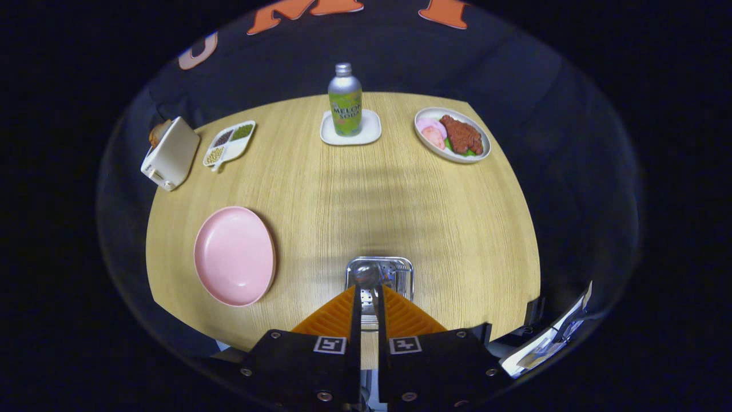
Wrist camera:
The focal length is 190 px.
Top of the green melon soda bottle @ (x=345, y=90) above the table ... 177 mm
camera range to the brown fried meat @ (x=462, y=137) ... 368 mm
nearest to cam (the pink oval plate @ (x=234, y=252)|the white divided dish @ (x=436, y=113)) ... The pink oval plate
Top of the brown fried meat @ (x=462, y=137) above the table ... 39 mm
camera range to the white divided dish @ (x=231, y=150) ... 357 mm
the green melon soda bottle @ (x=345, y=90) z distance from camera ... 253 mm
